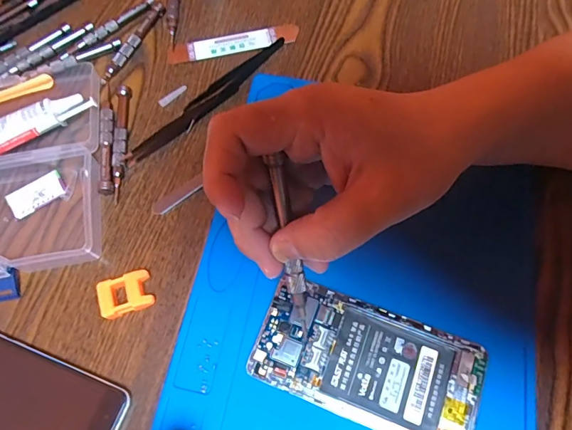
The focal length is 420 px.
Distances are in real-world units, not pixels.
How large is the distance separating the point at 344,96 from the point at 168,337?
19.9cm

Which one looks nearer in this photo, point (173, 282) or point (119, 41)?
point (173, 282)

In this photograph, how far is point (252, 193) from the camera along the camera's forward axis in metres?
0.201

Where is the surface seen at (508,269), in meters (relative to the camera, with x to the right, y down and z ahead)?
(0.158, 0.039, 0.301)

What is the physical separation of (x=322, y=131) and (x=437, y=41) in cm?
25.6

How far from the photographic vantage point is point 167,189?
32.7cm

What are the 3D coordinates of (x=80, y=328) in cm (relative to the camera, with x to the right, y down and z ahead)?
(-14.1, 7.8, 29.1)

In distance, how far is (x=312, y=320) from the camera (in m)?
0.278

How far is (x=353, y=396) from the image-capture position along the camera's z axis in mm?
264

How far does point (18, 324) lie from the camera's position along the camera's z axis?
293 millimetres

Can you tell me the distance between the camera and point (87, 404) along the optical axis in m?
0.264

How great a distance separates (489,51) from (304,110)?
0.904 feet

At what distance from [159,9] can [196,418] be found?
34.6 centimetres

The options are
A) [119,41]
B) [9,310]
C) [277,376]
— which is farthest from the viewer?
[119,41]

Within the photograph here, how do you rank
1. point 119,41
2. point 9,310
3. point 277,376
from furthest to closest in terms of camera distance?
point 119,41, point 9,310, point 277,376

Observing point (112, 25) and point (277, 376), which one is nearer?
point (277, 376)

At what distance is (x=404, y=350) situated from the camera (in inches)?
10.78

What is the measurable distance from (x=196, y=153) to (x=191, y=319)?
0.427 feet

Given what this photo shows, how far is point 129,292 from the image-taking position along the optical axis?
28.7 cm

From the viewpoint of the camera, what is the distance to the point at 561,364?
277 millimetres

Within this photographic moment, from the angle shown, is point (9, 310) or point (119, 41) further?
point (119, 41)

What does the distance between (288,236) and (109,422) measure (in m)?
0.177

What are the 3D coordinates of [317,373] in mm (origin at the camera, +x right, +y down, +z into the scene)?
(20, 100, 267)
